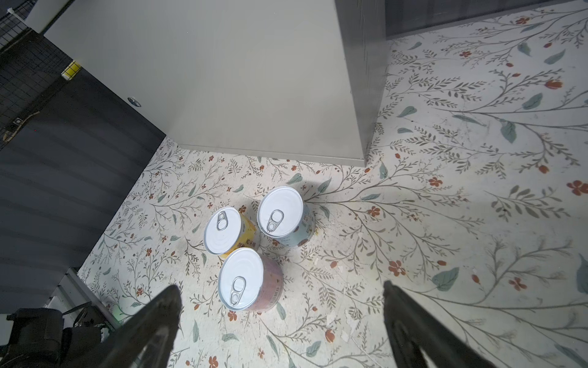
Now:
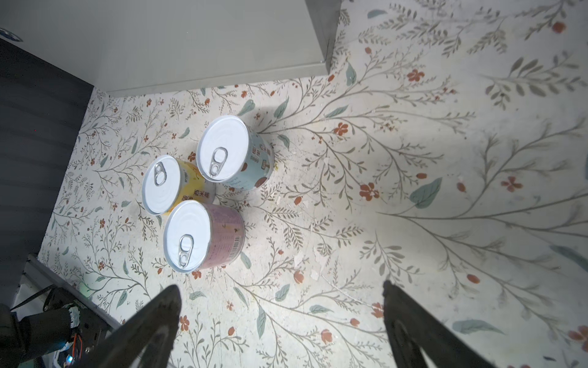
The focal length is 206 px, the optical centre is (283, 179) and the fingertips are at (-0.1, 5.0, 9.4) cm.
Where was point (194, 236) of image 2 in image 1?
[247, 279]
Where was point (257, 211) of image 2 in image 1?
[296, 267]
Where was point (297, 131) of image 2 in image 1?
[337, 205]
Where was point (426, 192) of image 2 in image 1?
[446, 278]
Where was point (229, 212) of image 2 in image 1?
[273, 263]
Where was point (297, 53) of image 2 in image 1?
[341, 149]
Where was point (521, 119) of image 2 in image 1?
[521, 232]
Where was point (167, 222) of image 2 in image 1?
[224, 263]
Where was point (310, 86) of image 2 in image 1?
[350, 172]
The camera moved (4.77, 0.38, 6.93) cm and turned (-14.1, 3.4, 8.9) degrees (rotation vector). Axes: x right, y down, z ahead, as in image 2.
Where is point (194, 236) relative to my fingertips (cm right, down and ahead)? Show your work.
Match in image 1: (247, 279)
Lens distortion: small
Without the rotation = (247, 279) rotated by (14.1, -3.4, -8.9) degrees = (249, 228)
Shift in x = 249 - 194 = 55 px
Pixels from centre = 249 - 283 = -34 px
Depth = (focal length * move right - pixels from centre * move ahead) / shift = (206 * 4.77 - (-34) * 6.93) / 55 = (982.62 - (-235.62)) / 55 = 1218.24 / 55 = 22.1 cm
Right of the camera: about -9.6 cm
Down from the camera: about 5.8 cm
From the fingertips = (right, down, depth) - fingertips = (-9.6, 5.8, 22.1) - (-0.1, 5.0, 9.4) = (-9.5, 0.8, 12.7) cm
Is that point where the fingertips would close? no
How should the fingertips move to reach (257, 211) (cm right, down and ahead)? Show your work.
Match in image 1: (296, 267)
Lens distortion: small
Without the rotation = (296, 267) rotated by (14.1, -3.4, -8.9) degrees = (292, 210)
Shift in x = 292 - 257 = 35 px
Pixels from centre = 292 - 283 = 9 px
Depth = (focal length * move right - pixels from centre * move ahead) / shift = (206 * 4.77 - 9 * 6.93) / 35 = (982.62 - 62.37) / 35 = 920.25 / 35 = 26.3 cm
Right of the camera: about -3.4 cm
Down from the camera: about 3.8 cm
From the fingertips = (right, down, depth) - fingertips = (-3.4, 3.8, 26.3) - (-0.1, 5.0, 9.4) = (-3.3, -1.2, 16.9) cm
Is that point where the fingertips would close? no
